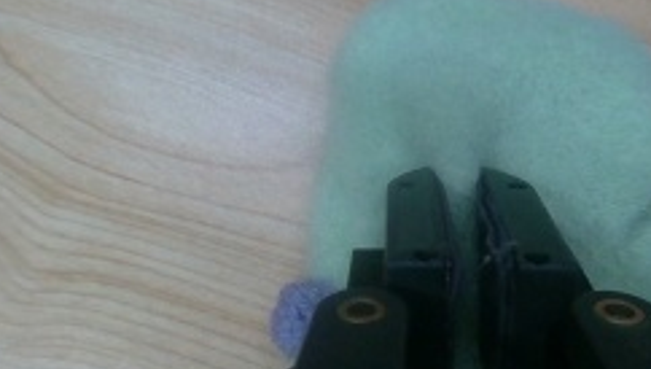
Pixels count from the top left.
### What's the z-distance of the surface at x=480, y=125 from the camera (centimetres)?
The z-distance from the camera to the surface at x=480, y=125 is 8.9 cm.

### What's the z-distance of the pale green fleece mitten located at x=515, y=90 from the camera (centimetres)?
The z-distance from the camera to the pale green fleece mitten located at x=515, y=90 is 8.7 cm.

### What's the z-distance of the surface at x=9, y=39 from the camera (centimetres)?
The z-distance from the camera to the surface at x=9, y=39 is 15.5 cm.

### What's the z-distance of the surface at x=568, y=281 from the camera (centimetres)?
The z-distance from the camera to the surface at x=568, y=281 is 6.9 cm.

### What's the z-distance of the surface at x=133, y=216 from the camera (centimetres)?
The z-distance from the camera to the surface at x=133, y=216 is 13.4 cm.

